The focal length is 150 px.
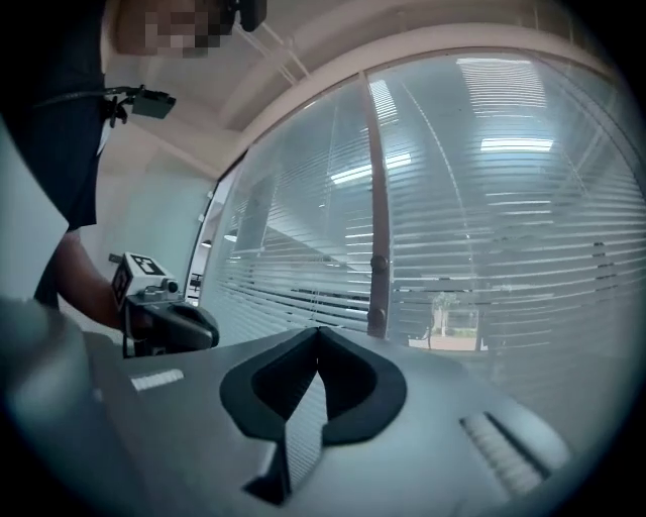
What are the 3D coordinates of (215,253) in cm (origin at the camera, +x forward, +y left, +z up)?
(80.1, 63.9, 0.8)

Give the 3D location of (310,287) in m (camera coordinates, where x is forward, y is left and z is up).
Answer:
(0.374, 0.031, -0.080)

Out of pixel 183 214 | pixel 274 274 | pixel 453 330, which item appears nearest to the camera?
pixel 453 330

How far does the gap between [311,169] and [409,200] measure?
0.374 m

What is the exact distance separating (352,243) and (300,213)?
22.8cm

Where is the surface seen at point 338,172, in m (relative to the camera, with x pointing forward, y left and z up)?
(0.424, -0.048, 0.250)

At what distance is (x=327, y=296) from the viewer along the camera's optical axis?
0.335 meters

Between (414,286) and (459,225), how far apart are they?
13.3 centimetres

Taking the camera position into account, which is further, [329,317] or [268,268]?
[268,268]

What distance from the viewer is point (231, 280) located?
0.617 m

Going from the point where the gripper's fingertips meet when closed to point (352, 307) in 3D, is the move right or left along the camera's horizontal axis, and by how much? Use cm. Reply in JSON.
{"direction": "right", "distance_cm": 6.6}

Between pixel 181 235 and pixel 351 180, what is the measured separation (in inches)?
73.84

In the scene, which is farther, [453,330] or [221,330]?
[221,330]

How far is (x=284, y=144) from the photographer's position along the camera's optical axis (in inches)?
27.53

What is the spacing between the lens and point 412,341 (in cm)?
20.7

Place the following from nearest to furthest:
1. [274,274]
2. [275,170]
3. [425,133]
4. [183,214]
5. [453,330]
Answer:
1. [453,330]
2. [425,133]
3. [274,274]
4. [275,170]
5. [183,214]

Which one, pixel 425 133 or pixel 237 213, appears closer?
pixel 425 133

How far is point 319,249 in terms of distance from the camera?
0.390 metres

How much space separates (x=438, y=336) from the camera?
18.6 cm

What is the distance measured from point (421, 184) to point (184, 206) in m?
2.110

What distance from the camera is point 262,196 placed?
0.647 m

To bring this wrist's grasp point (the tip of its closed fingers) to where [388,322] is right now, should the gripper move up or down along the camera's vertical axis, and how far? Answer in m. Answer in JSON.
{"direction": "down", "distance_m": 0.063}

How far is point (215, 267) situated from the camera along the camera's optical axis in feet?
2.480

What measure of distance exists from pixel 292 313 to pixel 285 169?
1.911ft

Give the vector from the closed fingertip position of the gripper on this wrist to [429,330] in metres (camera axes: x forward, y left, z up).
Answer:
(0.091, -0.176, -0.066)

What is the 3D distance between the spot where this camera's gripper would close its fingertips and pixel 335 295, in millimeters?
221

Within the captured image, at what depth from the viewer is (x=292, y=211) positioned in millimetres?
499
